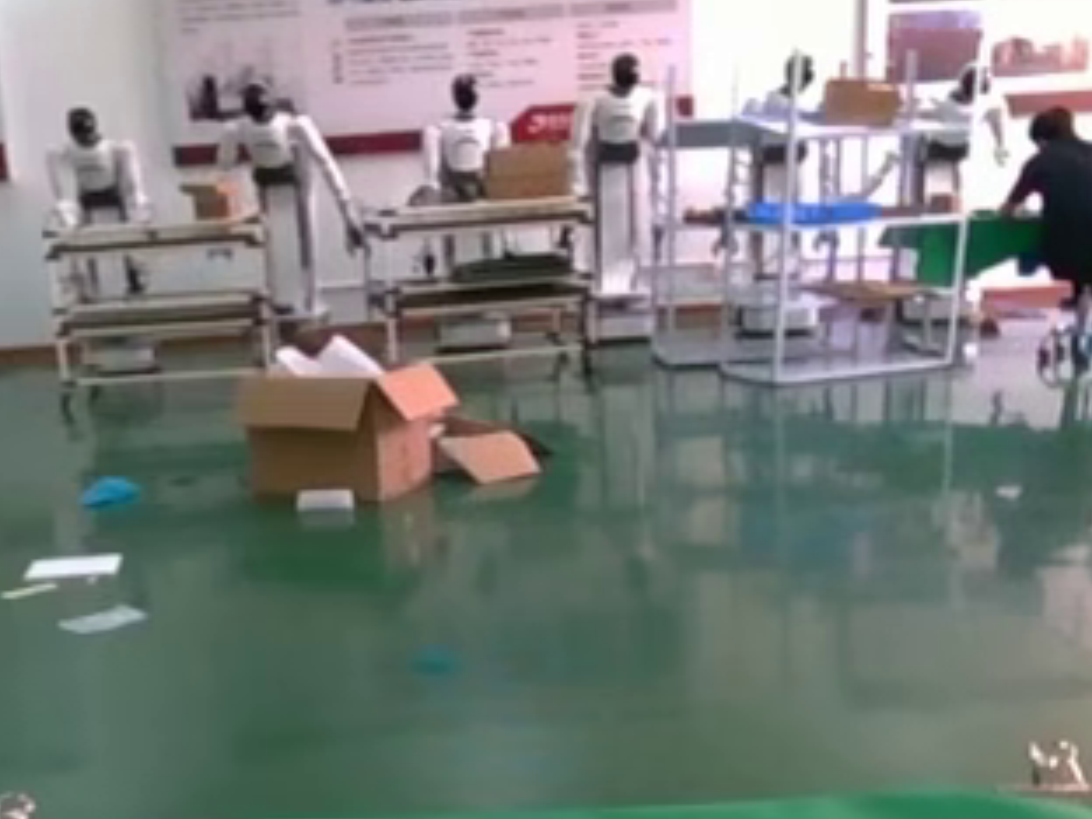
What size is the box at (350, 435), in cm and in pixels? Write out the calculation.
Real size ≈ 60.8 cm
Opposite edges: (251, 441), (433, 430)
Size in pixels = √((433 − 251)² + (441 − 430)²) = 182 px
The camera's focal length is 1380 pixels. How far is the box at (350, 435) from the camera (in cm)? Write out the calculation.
Depth = focal length × real size / size in pixels = 1380 × 60.8 / 182 = 461.0 cm
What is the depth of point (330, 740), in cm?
298.6
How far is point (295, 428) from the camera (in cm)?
443.4
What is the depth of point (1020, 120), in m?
6.184
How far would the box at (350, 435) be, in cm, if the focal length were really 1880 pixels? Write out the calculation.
Depth = focal length × real size / size in pixels = 1880 × 60.8 / 182 = 628.0 cm
